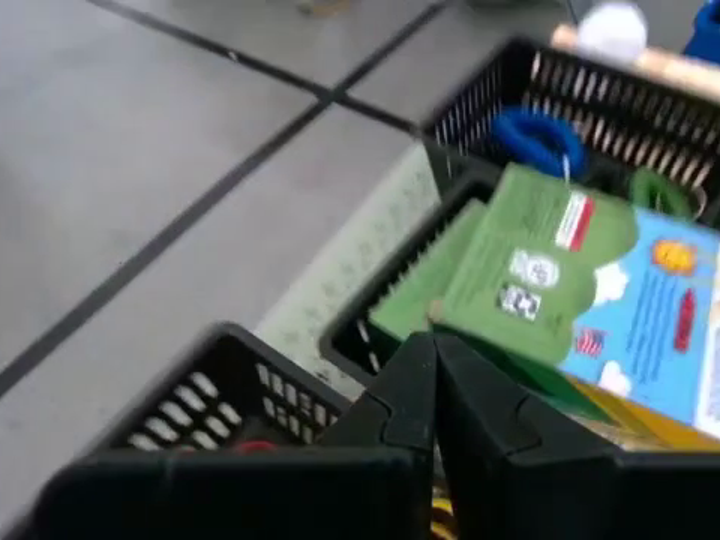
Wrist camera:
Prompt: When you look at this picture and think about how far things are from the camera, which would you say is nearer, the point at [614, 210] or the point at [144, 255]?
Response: The point at [614, 210].

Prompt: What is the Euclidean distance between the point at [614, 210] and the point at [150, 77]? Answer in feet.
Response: ~7.8 feet.

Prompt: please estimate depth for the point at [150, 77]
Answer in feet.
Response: ~7.1 feet.

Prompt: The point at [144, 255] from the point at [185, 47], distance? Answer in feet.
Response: ~4.0 feet.

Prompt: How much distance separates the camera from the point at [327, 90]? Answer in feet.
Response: ~6.5 feet.

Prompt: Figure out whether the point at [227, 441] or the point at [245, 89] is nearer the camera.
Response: The point at [227, 441].

